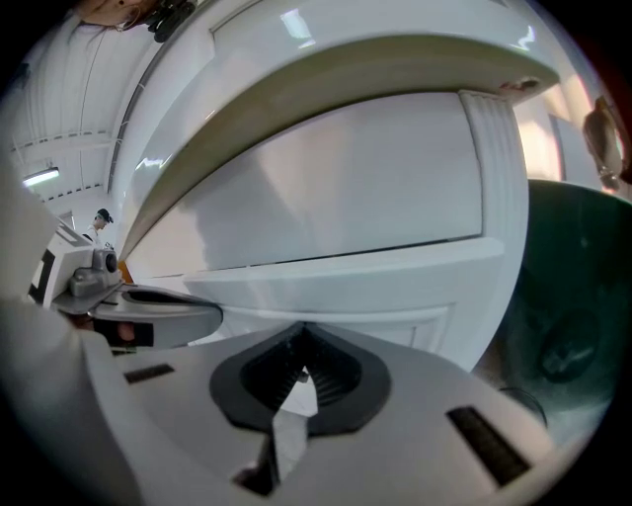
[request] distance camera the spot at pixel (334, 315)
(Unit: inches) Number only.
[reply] 4.1
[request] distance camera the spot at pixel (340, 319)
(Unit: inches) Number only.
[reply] 4.1
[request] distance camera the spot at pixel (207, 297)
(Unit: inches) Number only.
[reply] 5.4
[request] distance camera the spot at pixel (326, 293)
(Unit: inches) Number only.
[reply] 4.0
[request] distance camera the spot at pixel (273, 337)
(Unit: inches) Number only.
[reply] 3.4
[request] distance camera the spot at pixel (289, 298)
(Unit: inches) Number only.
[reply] 4.3
